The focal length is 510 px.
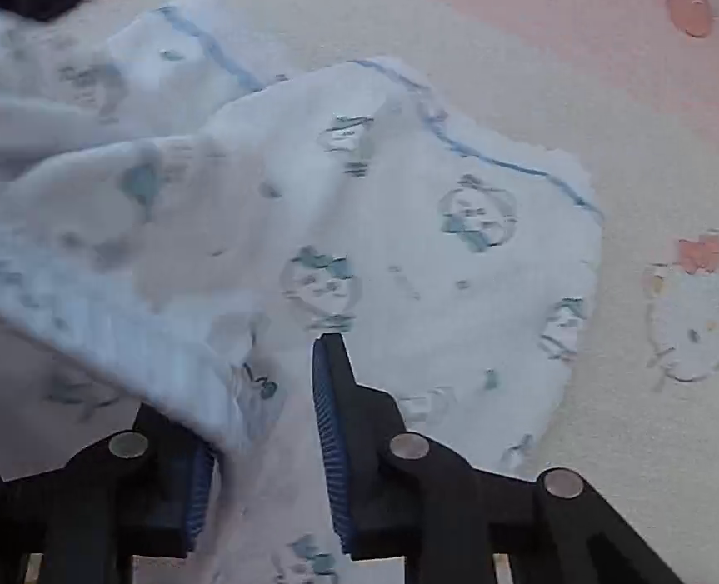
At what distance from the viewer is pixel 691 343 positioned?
327mm

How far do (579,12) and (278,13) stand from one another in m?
0.303

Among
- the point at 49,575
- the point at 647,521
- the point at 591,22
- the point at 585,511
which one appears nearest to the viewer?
the point at 49,575

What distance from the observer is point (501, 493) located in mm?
77

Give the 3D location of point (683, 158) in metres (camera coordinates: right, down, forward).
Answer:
(0.302, -0.106, 0.388)

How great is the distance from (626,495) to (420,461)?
28.2cm

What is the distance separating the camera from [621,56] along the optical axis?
41.4 centimetres

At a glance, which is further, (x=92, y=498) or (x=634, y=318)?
(x=634, y=318)

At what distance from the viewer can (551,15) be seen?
0.410m

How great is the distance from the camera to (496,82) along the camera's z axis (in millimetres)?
363

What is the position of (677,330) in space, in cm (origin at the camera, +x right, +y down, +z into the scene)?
(23.9, 3.6, 32.8)

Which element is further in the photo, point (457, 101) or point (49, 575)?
point (457, 101)

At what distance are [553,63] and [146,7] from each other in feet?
1.107

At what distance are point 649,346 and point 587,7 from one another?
13.32 inches

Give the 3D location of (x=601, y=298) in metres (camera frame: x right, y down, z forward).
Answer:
(0.166, 0.009, 0.322)

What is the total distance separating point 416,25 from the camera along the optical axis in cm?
36.6

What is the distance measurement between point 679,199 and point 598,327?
6.29 inches

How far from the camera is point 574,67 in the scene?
1.284ft

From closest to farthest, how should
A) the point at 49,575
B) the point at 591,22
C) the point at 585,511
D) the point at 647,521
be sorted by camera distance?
1. the point at 49,575
2. the point at 585,511
3. the point at 647,521
4. the point at 591,22

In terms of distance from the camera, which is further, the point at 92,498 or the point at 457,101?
the point at 457,101

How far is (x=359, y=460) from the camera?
8.3 cm

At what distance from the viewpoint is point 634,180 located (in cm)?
36.4

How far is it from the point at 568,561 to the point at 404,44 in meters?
0.369
